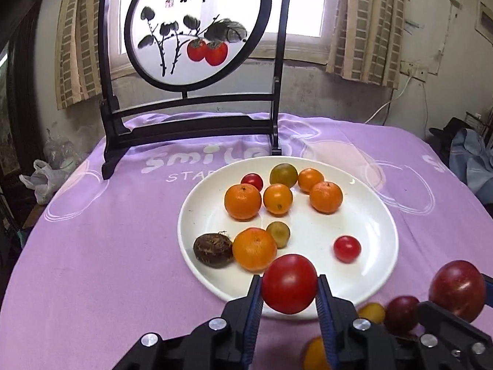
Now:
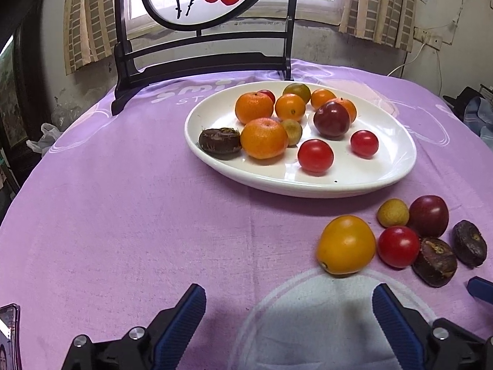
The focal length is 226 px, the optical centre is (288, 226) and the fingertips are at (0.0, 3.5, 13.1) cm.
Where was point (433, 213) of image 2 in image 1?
[407, 312]
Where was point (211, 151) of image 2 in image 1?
[207, 263]
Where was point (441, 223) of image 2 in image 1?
[413, 320]
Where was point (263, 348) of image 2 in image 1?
out of view
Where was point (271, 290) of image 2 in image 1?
out of view
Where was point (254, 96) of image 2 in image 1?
[242, 191]
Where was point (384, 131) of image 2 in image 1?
[368, 220]
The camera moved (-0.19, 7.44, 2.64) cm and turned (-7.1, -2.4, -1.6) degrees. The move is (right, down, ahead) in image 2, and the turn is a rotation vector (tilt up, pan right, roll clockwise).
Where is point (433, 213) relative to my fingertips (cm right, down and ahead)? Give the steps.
Same point in image 1: (407, 312)
Lens distortion: too large to triangulate
Estimated depth ≈ 15.6 cm
Right of the camera ≈ 11.8 cm
Down from the camera ≈ -1.1 cm
Offset = (right, down, depth) − fingertips = (11.8, -1.1, 15.6) − (0.0, 3.5, 13.1) = (11.8, -4.6, 2.5) cm
Between the fingers? no
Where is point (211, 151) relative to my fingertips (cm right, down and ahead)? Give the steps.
Same point in image 1: (207, 263)
Lens distortion: too large to triangulate
Estimated depth ≈ 18.8 cm
Right of the camera ≈ -6.9 cm
Down from the camera ≈ -6.8 cm
Offset = (right, down, depth) − fingertips = (-6.9, -6.8, 18.8) − (0.0, 3.5, 13.1) = (-6.9, -10.3, 5.7) cm
Between the fingers? no
